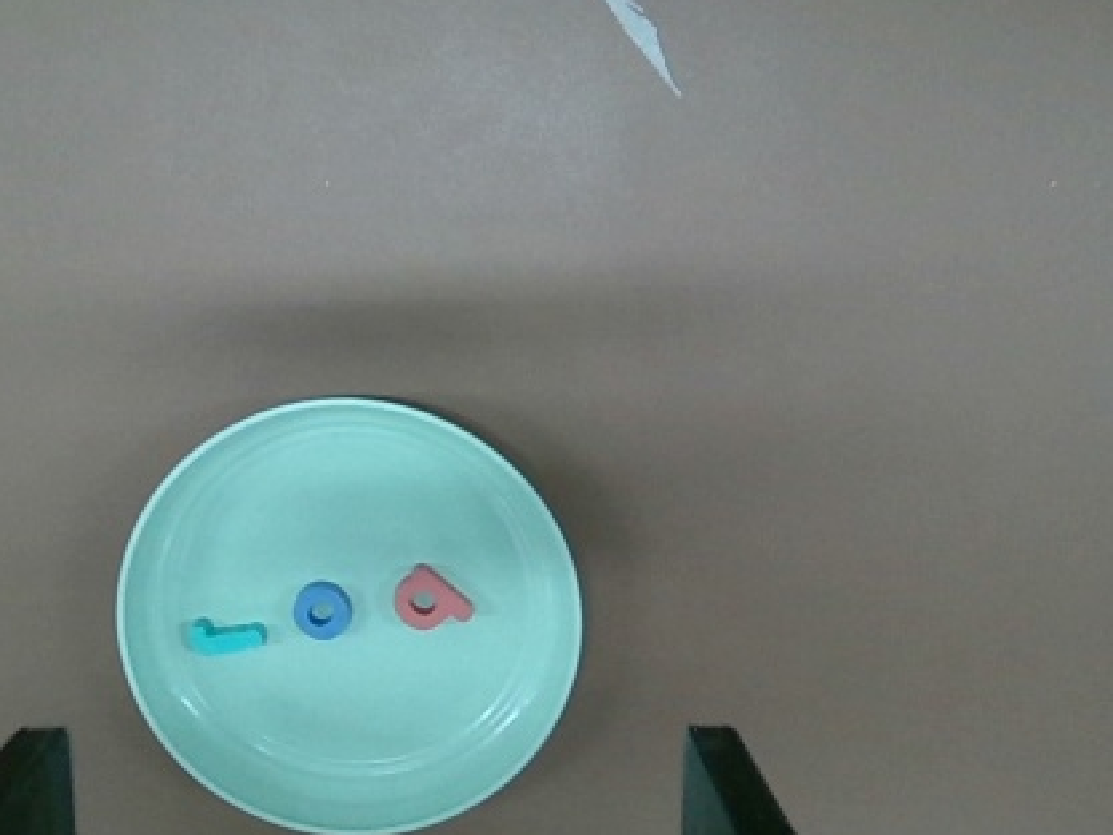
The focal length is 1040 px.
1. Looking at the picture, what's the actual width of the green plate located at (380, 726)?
0.199 m.
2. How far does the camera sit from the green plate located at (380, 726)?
0.472 m.
